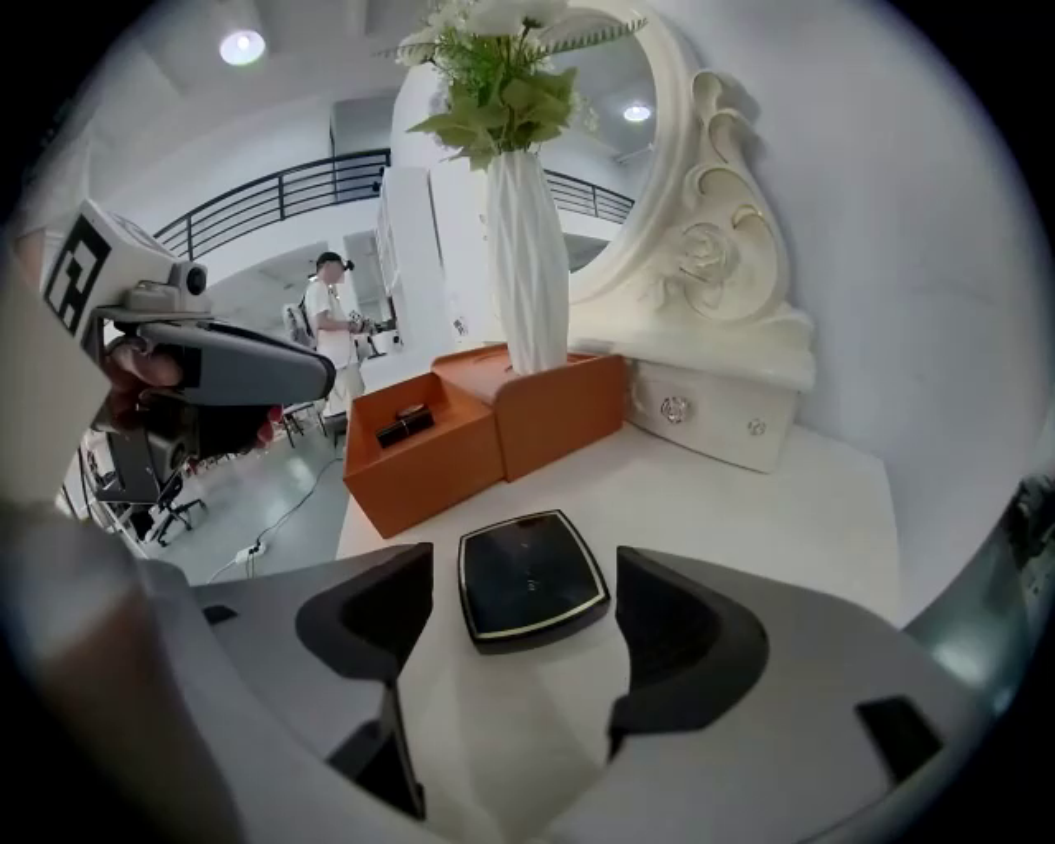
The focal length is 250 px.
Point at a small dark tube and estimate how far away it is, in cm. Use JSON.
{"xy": [406, 427], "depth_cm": 29.6}
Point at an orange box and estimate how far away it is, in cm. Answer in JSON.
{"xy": [431, 470], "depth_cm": 16.2}
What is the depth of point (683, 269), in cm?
23.2
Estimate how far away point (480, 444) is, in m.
0.180
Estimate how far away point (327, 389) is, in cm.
12.0
